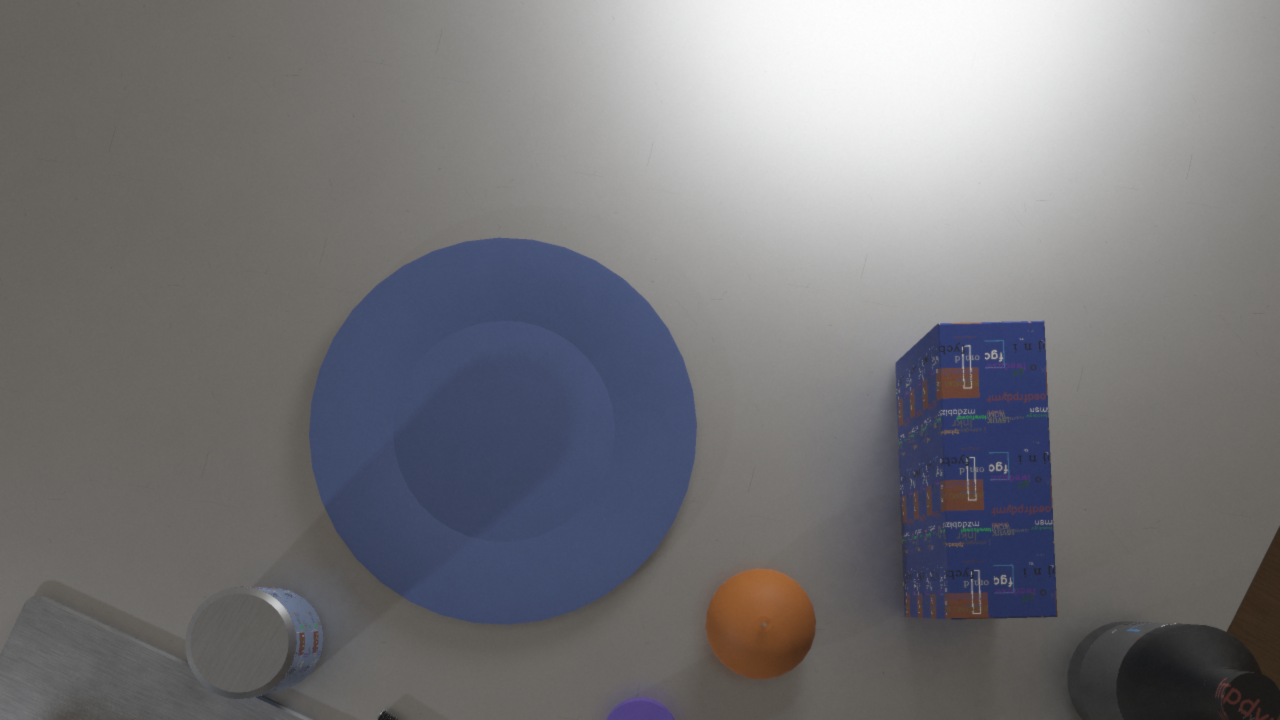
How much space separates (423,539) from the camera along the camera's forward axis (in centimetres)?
145.1

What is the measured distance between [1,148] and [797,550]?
0.585 meters

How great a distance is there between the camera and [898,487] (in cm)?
146.3

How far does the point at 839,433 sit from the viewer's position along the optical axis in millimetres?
1467

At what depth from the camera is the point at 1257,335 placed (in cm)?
147.3

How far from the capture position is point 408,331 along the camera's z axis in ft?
4.803

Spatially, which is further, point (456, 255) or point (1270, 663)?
point (1270, 663)

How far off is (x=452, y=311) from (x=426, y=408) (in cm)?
6.5

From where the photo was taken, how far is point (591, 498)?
1.458 meters

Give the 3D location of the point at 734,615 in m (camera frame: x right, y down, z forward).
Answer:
(0.058, 0.158, 1.395)

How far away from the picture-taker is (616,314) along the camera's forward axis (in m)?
1.462

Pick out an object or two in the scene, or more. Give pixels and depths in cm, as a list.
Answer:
- can (253,641): 133.1 cm
- plate (502,431): 146.3 cm

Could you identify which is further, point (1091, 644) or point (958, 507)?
point (1091, 644)

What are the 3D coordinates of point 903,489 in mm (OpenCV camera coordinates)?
(168, 83, 1443)

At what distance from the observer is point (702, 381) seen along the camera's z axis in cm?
147.0

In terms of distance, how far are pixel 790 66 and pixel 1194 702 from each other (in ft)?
1.679

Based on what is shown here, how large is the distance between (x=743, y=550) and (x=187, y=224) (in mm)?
422

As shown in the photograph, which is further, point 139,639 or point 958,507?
point 139,639
